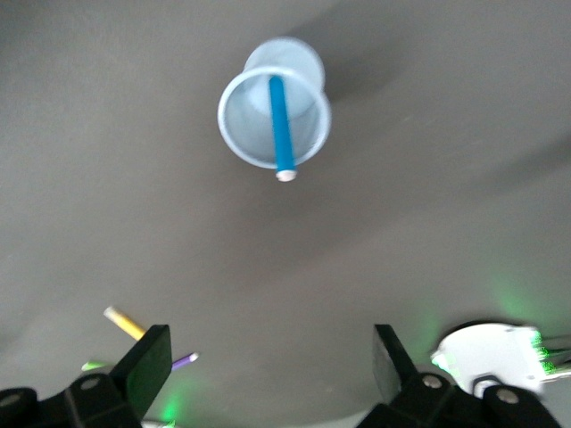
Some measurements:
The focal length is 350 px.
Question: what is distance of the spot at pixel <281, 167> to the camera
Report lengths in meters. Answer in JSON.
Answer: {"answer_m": 0.287}

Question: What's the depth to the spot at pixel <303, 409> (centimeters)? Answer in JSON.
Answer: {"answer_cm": 94.9}

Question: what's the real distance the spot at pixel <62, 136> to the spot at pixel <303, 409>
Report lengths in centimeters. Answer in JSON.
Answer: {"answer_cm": 88.6}

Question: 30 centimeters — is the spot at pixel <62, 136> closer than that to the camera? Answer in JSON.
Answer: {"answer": false}

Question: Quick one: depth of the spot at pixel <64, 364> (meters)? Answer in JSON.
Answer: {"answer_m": 0.865}

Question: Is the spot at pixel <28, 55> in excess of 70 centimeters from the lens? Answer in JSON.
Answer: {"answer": false}

